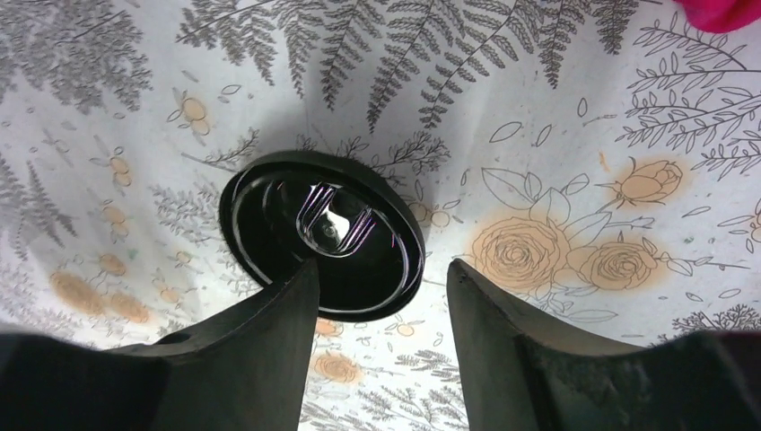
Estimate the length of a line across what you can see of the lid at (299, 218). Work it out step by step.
True size ≈ 8.8 cm
Endpoints: (229, 182), (420, 281)
Size in the image = √((420 - 229)² + (281 - 182)²) = 215 px
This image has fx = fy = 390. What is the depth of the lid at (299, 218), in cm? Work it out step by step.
Depth = focal length × true size / size in the image = 390 × 8.8 / 215 = 16.0 cm
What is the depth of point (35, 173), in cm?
20.9
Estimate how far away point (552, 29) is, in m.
0.121
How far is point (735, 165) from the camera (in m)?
0.131
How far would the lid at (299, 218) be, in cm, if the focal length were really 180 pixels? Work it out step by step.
Depth = focal length × true size / size in the image = 180 × 8.8 / 215 = 7.4 cm
